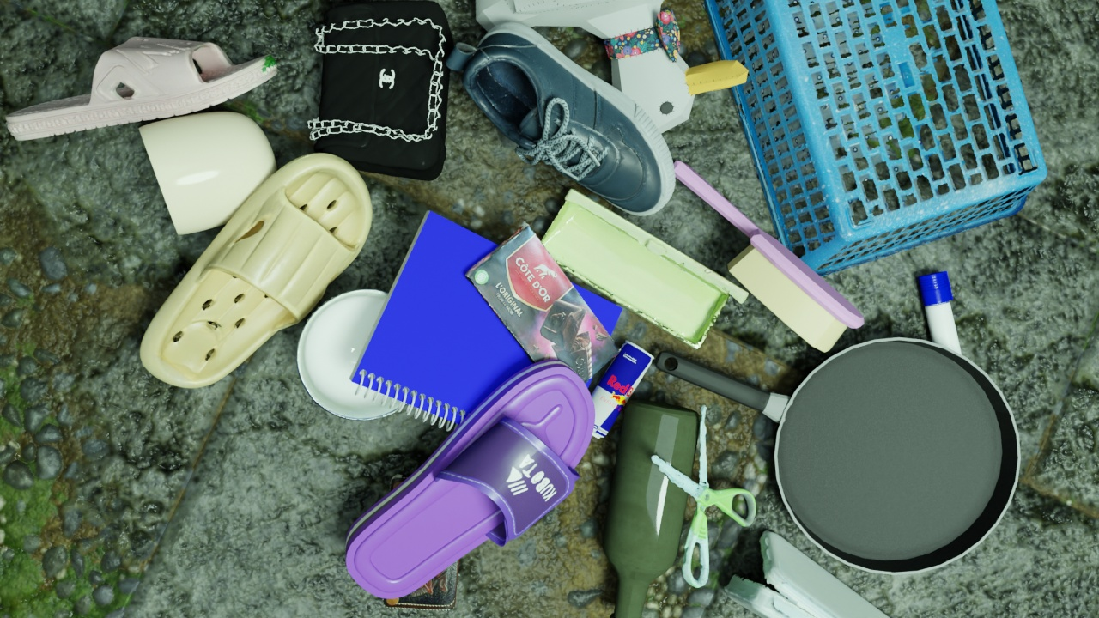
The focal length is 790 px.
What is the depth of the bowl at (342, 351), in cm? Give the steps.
Opposite edges: (353, 290), (353, 420)
Real span ≈ 11.9 cm
Apparent span = 420 - 290 = 130 px
Distance from the camera = focal length * real span / apparent span = 790 * 11.9 / 130 = 72.3 cm
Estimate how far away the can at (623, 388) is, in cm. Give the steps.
Opposite edges: (646, 351), (593, 436)
Real span ≈ 9.6 cm
Apparent span = sqrt((646 - 593)^2 + (436 - 351)^2) = 100 px
Distance from the camera = focal length * real span / apparent span = 790 * 9.6 / 100 = 75.8 cm
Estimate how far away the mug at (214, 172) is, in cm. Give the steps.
Opposite edges: (182, 115), (222, 224)
Real span ≈ 10.4 cm
Apparent span = sqrt((222 - 182)^2 + (224 - 115)^2) = 116 px
Distance from the camera = focal length * real span / apparent span = 790 * 10.4 / 116 = 70.8 cm
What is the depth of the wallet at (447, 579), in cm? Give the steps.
Opposite edges: (400, 475), (391, 607)
Real span ≈ 12.6 cm
Apparent span = sqrt((400 - 391)^2 + (607 - 475)^2) = 132 px
Distance from the camera = focal length * real span / apparent span = 790 * 12.6 / 132 = 75.4 cm
